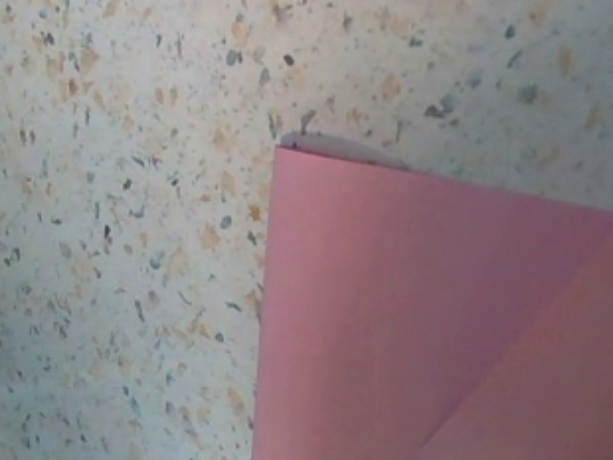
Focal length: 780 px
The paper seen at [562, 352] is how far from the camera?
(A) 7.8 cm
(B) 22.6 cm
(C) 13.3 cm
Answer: A
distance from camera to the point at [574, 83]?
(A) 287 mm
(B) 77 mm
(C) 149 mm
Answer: B
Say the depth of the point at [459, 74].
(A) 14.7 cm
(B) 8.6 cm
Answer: B
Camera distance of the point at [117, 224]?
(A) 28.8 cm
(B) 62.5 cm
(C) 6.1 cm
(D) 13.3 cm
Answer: D
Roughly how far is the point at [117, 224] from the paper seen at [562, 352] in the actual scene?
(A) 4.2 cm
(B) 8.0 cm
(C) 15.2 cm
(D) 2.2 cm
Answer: B
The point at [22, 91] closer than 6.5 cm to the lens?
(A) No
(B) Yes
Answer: A
